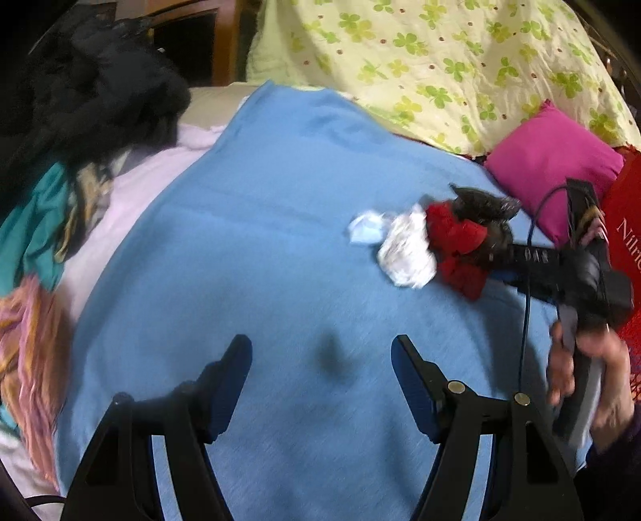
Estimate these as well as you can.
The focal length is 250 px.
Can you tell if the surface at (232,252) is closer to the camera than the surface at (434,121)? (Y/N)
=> Y
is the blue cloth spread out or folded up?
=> Spread out
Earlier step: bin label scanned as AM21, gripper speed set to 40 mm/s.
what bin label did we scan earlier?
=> The bin label scanned earlier was AM21.
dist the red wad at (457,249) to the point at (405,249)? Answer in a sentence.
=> A straight line from the red wad at (457,249) to the point at (405,249) would be 0.06 m long.
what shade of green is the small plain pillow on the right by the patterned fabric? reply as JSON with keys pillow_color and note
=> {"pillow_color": "magenta pink", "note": "the plain pillow is not green"}
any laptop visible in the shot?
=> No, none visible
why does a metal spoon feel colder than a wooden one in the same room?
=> Metal conducts heat away from your hand faster than wood does.
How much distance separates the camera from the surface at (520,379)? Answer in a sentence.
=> The surface at (520,379) sits 0.17 m from the camera.
